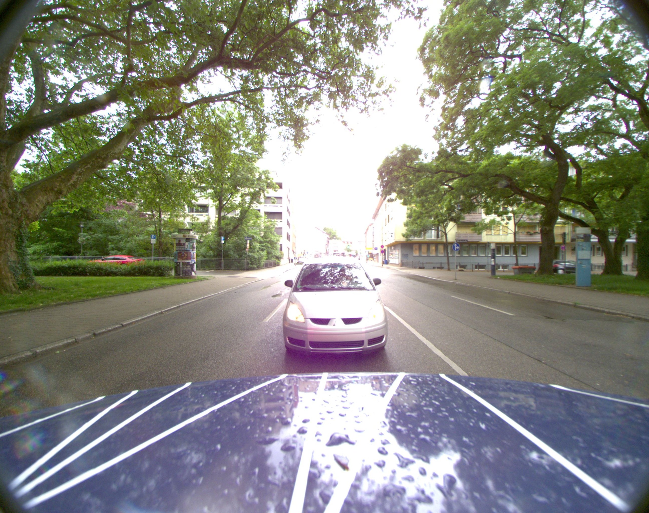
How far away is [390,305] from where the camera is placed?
25.3ft

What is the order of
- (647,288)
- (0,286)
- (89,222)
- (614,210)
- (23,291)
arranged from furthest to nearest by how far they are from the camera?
(89,222)
(614,210)
(647,288)
(23,291)
(0,286)

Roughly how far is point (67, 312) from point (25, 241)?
3216 millimetres

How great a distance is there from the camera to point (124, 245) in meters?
23.9

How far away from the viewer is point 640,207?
33.4 feet

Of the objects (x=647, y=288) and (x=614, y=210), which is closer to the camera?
(x=647, y=288)

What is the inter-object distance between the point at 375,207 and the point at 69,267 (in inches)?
2408

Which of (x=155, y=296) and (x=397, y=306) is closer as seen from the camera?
(x=397, y=306)

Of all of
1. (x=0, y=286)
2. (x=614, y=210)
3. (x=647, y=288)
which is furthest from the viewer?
(x=614, y=210)

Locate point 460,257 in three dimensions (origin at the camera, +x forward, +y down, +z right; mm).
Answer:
(34802, -270, 20599)

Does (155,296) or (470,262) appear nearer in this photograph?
(155,296)

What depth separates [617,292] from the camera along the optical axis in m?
9.22

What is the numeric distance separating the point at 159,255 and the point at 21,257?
70.3ft

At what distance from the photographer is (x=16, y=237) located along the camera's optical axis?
7.13 metres

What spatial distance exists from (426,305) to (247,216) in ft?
84.0

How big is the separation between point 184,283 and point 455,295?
13.8 m

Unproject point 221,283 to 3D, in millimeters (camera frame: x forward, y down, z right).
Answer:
(13815, 1480, -6318)

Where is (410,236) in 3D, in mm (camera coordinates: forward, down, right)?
(28841, -2870, 10751)

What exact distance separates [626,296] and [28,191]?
21.8 m

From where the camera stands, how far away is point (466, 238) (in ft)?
109

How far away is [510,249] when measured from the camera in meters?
35.1

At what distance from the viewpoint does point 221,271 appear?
22.4 metres

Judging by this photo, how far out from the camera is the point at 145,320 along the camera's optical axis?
6175 mm
